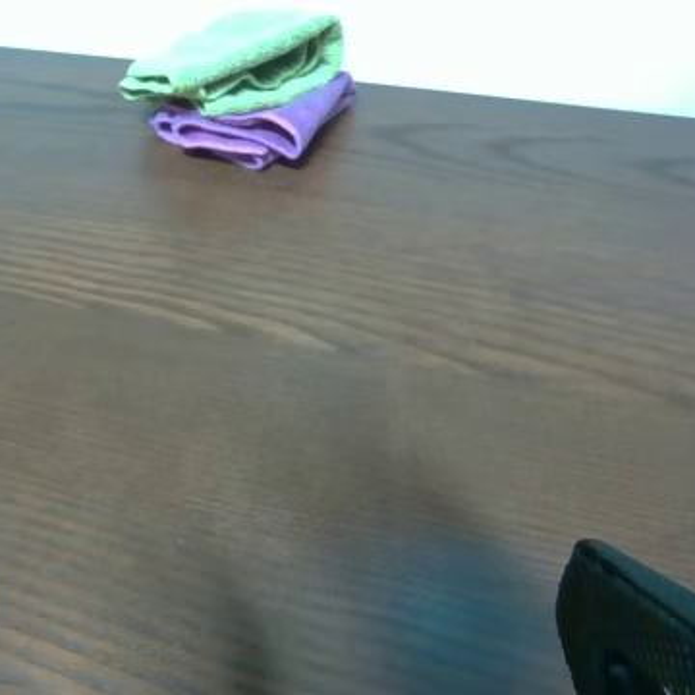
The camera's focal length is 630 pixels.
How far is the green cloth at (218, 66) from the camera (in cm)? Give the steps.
Physical span ≈ 17.0 cm
Edge pixels: (120, 86), (341, 42)
Apparent span = sqrt((341 - 120)^2 + (86 - 42)^2) = 225 px
Depth = focal length * physical span / apparent span = 630 * 17.0 / 225 = 47.6 cm
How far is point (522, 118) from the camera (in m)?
0.52
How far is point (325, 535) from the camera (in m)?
0.25
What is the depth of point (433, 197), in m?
0.43
